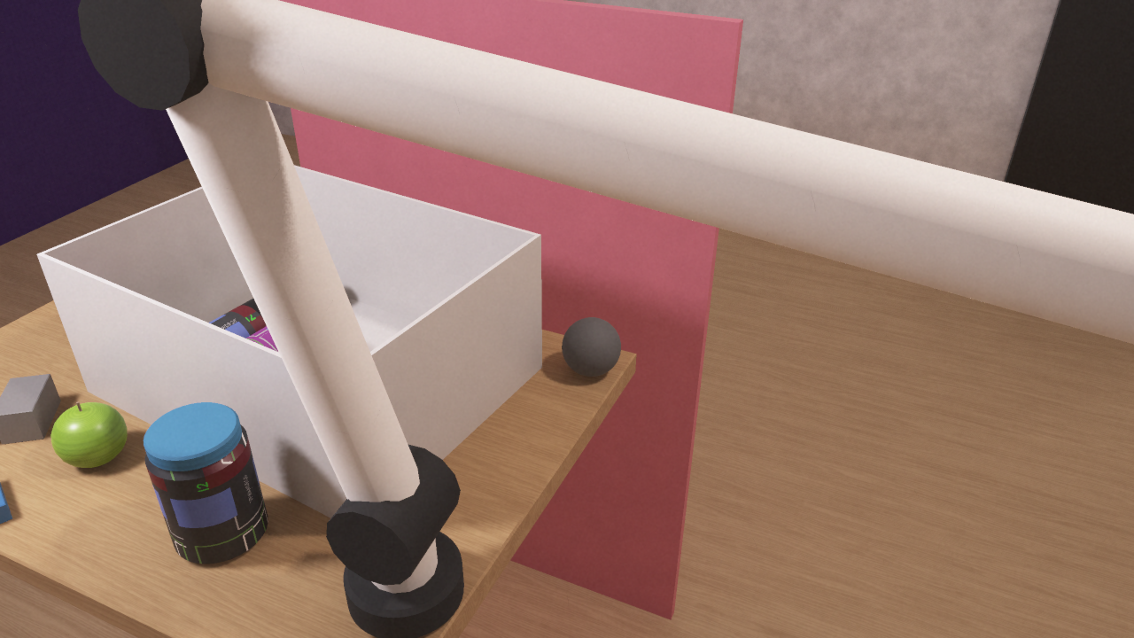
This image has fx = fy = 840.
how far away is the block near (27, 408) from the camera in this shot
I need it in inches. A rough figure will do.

Roughly 33 inches

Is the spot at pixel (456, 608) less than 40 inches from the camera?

Yes

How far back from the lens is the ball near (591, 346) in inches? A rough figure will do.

Roughly 36 inches

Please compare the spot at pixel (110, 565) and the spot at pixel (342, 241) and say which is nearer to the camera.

The spot at pixel (110, 565)

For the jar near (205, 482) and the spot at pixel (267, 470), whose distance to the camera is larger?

The spot at pixel (267, 470)

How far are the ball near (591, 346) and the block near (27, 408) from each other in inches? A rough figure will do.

Roughly 22 inches

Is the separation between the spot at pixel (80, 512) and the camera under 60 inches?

Yes

